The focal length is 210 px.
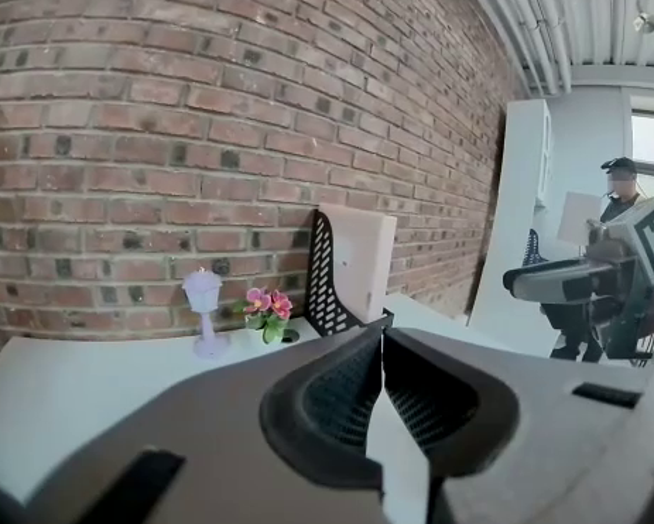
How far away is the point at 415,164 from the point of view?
0.673 m

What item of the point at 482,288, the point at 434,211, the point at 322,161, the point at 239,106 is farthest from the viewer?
the point at 482,288

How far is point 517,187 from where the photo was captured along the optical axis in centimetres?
90.6

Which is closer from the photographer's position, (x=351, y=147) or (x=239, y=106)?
(x=239, y=106)

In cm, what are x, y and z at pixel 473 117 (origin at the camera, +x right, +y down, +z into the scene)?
(73.6, -74.0, 76.9)

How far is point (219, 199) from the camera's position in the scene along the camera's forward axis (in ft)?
1.431

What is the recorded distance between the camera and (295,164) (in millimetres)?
485

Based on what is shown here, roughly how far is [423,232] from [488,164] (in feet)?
2.466

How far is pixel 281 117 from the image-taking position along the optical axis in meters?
0.428

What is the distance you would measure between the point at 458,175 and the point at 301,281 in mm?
861

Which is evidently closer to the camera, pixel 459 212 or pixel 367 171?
pixel 367 171

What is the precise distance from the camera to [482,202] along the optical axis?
104.9 cm

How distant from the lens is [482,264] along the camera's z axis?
1326mm

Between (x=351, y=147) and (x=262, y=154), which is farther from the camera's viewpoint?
(x=351, y=147)

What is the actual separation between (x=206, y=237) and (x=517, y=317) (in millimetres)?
1587

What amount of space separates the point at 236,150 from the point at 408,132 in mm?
552

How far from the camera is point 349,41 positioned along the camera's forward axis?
402mm

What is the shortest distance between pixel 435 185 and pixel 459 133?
0.321 meters

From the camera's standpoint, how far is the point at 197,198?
41.4 centimetres

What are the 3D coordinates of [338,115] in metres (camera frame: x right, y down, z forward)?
(0.015, -0.383, 0.481)

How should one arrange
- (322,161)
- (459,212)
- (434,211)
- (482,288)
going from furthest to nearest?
(482,288) → (459,212) → (434,211) → (322,161)

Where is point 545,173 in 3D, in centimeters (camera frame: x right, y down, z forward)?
(143.4, -55.4, 86.5)

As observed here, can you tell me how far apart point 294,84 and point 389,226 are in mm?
407
